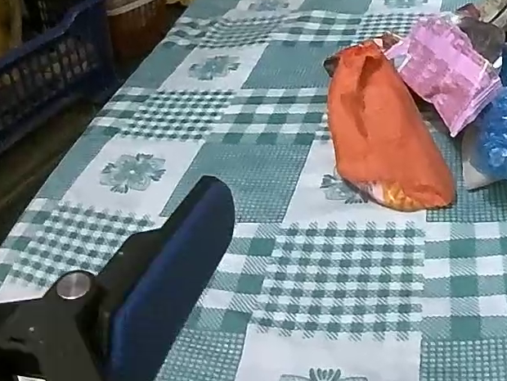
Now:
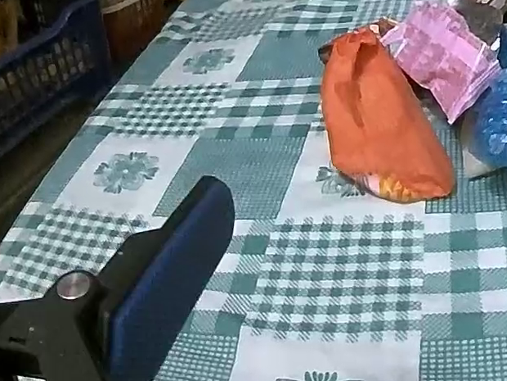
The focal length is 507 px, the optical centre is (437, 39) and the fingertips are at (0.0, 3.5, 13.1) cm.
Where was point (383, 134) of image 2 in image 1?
[386, 144]
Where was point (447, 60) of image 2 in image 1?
[451, 75]
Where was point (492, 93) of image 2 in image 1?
[493, 109]
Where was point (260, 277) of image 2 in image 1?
[266, 278]
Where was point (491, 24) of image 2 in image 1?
[493, 43]
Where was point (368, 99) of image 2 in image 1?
[372, 110]
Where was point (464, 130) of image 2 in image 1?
[465, 143]
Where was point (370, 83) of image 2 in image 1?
[374, 94]
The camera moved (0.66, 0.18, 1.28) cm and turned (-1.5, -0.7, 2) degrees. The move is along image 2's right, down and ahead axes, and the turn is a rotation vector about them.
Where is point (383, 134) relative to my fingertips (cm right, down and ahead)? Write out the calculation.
In image 1: (386, 144)
Lens distortion: small
With the camera's turn undone = (386, 144) rotated by (1.5, 0.7, -2) degrees = (396, 132)
Disparity in x = 396 - 383 = 13 px
Pixels from centre = 396 - 437 = -41 px
Depth = (focal length × move right - pixels from centre × move ahead) / disparity = (507 × 0.66 - (-41) × 1.28) / 13 = (334.62 - (-52.48)) / 13 = 387.1 / 13 = 29.8 cm
Right of the camera ≈ -3.3 cm
Down from the camera ≈ 5.7 cm
From the fingertips = (right, down, depth) - fingertips = (-3.3, 5.7, 29.8) - (0.0, 3.5, 13.1) = (-3.3, 2.2, 16.7) cm
Between the fingers? no
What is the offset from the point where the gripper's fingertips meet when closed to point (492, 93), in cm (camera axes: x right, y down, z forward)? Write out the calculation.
In image 1: (493, 109)
Lens distortion: small
With the camera's turn undone = (493, 109) rotated by (1.5, 0.7, -2) degrees = (501, 94)
Disparity in x = 501 - 492 = 9 px, too small to triangulate
Depth ≈ 26.7 cm
Right of the camera = (x - centre x) × depth / focal length = (492 - 437) × 26.7 / 507 = 2.9 cm
Down from the camera = (y - centre y) × depth / focal length = (93 - 39) × 26.7 / 507 = 2.8 cm
From the fingertips = (right, down, depth) - fingertips = (2.9, 2.8, 26.7) - (0.0, 3.5, 13.1) = (2.9, -0.7, 13.6) cm
Between the fingers? no
